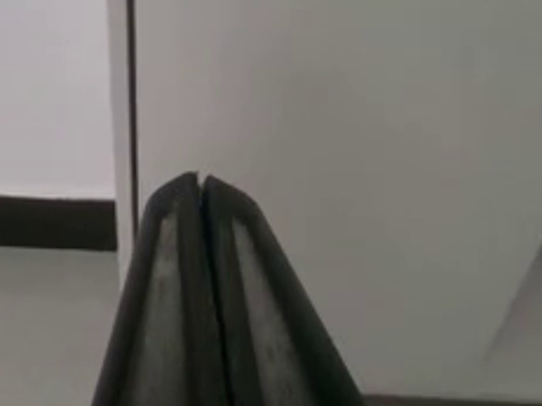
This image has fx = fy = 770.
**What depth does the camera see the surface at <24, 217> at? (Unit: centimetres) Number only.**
81

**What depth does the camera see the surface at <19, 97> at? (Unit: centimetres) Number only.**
72

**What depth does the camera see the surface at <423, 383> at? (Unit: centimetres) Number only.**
60

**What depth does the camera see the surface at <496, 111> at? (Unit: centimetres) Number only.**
43

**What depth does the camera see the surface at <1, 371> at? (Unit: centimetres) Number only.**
72

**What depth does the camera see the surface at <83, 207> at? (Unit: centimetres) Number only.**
81

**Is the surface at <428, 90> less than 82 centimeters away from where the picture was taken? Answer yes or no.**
Yes.

